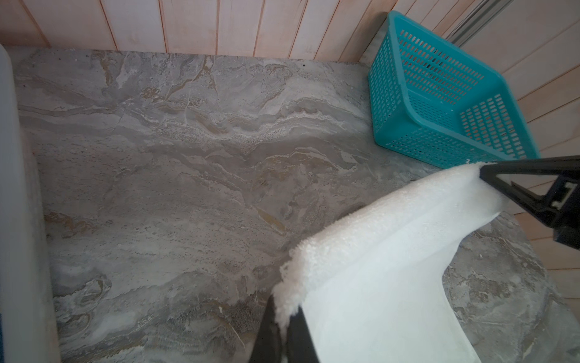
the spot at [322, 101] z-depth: 40.9 centimeters
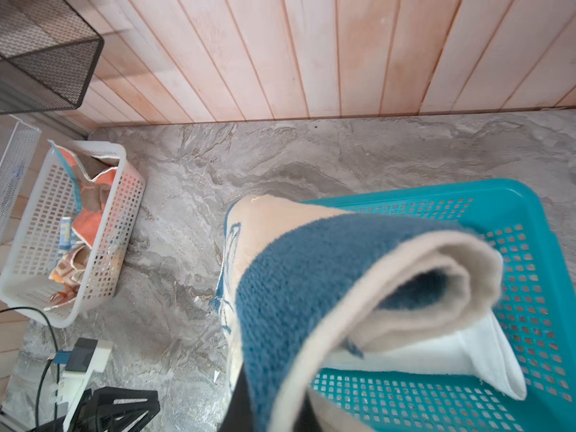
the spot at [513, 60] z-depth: 35.1 centimeters
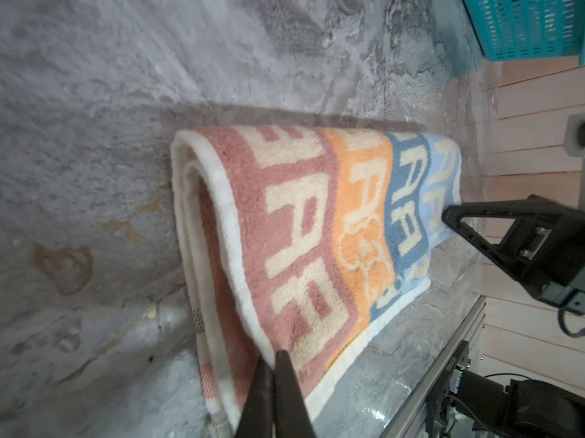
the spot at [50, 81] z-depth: 6.5 centimeters
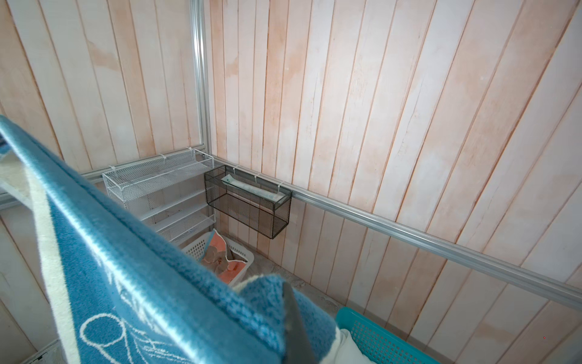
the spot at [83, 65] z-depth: 55.0 centimeters
